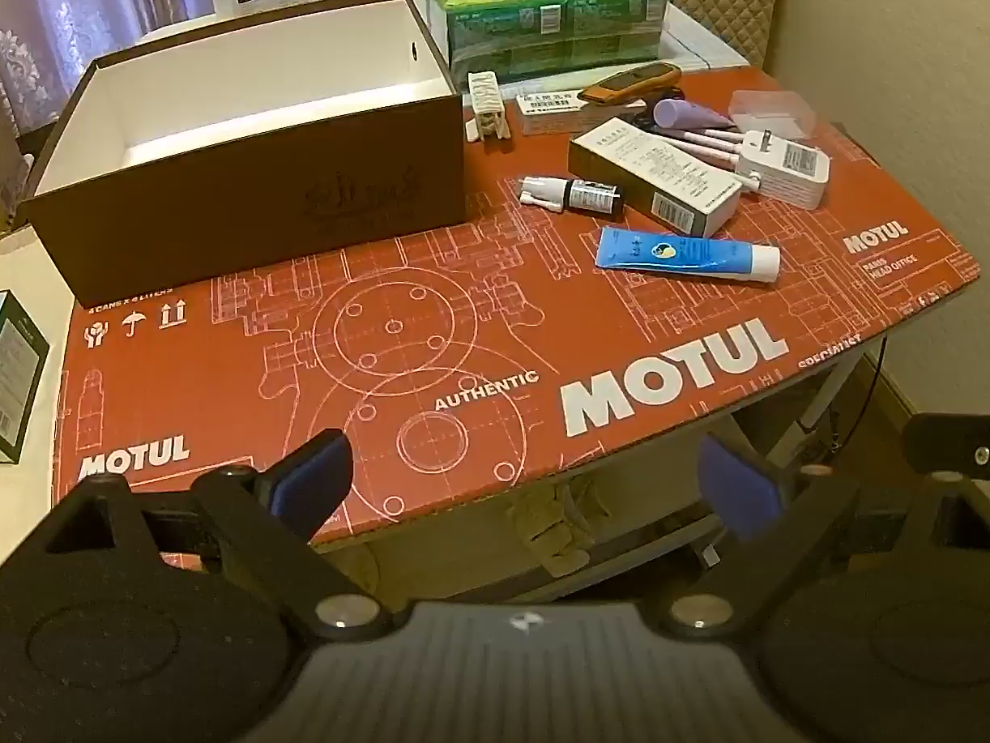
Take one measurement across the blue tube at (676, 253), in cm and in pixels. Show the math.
Physical size ≈ 14.1 cm
Endpoints: (598, 247), (778, 263)
Apparent size = √((778 - 598)² + (263 - 247)²) = 181 px
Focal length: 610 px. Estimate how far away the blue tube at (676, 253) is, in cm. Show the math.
Distance from the camera = focal length × physical size / apparent size = 610 × 14.1 / 181 = 47.5 cm
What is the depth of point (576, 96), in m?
0.561
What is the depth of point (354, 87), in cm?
61.8
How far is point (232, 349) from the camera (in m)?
0.393
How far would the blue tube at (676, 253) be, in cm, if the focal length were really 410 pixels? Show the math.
Distance from the camera = focal length × physical size / apparent size = 410 × 14.1 / 181 = 31.9 cm
